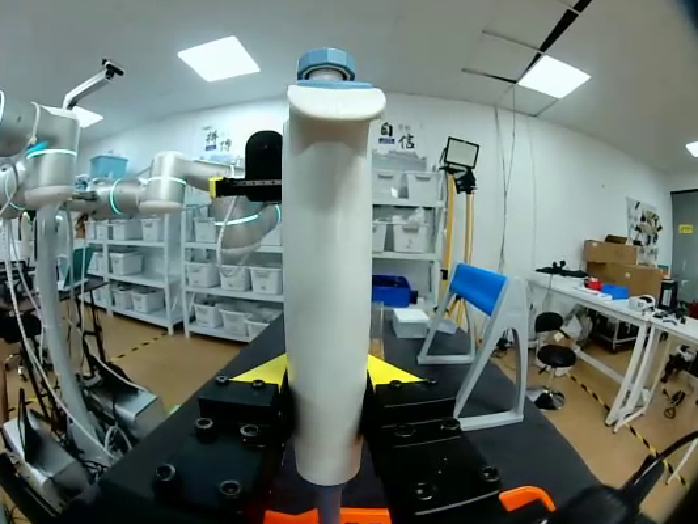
**Question:** Give me the range from the camera to point (180, 360).
**Answer:** About 1.89 m from the camera.

**Question:** camera distance: point (555, 202) less than the pipette located at (331, 279)?
**Answer:** No.

**Question:** Out of point (189, 257) and point (246, 88), which one is the farther away?
**Answer:** I'd go with point (189, 257).

**Question:** Compute the depth of point (469, 92) in camera coordinates.
**Answer:** Close to 2.29 m.

